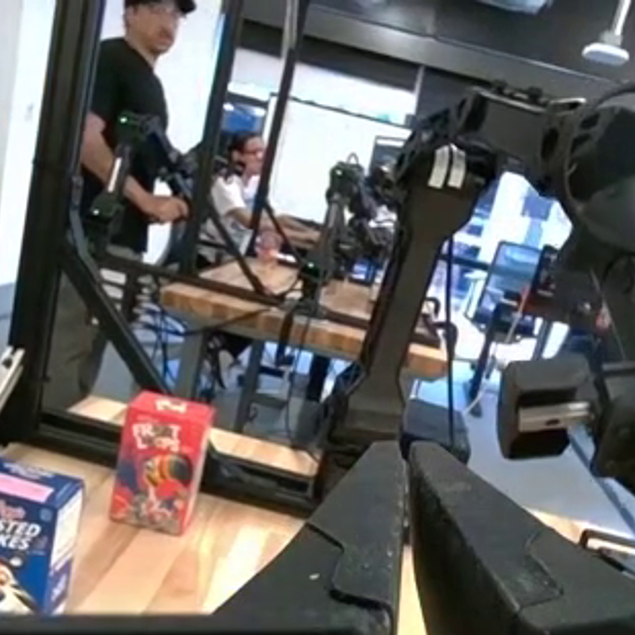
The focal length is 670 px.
Q1. Would the red box at column 168, row 422 make it through a 10 centimeters-wide passage? (Y/N)
A1. Y.

Q2. How long is the red box at column 168, row 422 physically?
A2. Approximately 13.0 centimeters.

Q3. Compute the norm of the vector from the red box at column 168, row 422 to the blue cereal box at column 11, row 502.
A3. Approximately 19.9 centimeters.

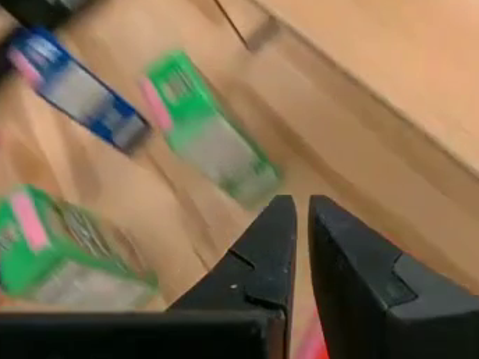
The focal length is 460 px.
Q4. Would the blue cereal box at column 63, row 81 make it through a 1.9 centimeters-wide passage? (Y/N)
A4. N.

Q5. How long is the blue cereal box at column 63, row 81 physically?
A5. Approximately 13.9 centimeters.

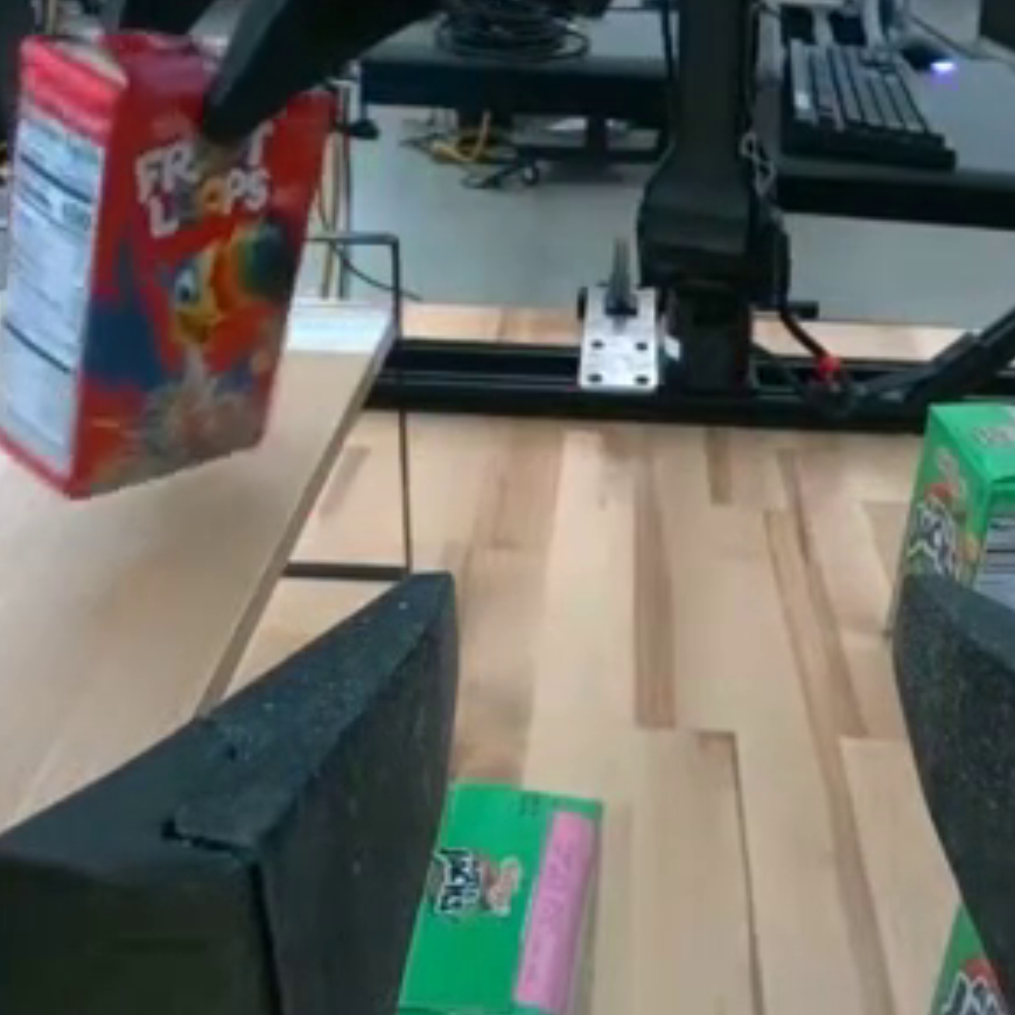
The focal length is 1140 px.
Q6. Would the red cereal box at column 152, row 253 make it through a 14 centimeters-wide passage? (Y/N)
A6. Y.

Q7. How long is the red cereal box at column 152, row 253 physically?
A7. Approximately 12.6 centimeters.

